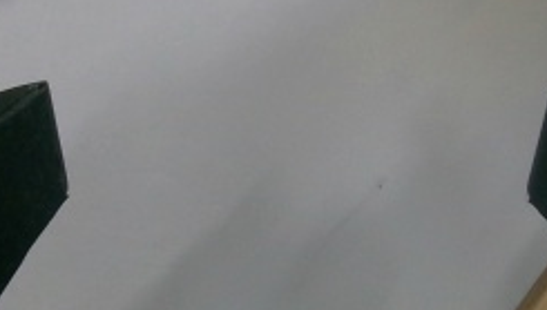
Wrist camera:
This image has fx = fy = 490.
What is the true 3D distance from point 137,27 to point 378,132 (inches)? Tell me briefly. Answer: Measured point to point, point 137,27 and point 378,132 are 3.7 in apart.
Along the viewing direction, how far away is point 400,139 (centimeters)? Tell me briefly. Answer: Relative to the camera, point 400,139 sits at a depth of 14.7 cm.
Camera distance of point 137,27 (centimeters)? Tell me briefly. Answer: From the lens, point 137,27 is about 17.4 cm away.
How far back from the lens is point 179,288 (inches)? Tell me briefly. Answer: In this image, the depth of point 179,288 is roughly 5.1 in.
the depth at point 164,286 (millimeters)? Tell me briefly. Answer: Point 164,286 is at a depth of 131 mm.
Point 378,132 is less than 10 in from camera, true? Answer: Yes
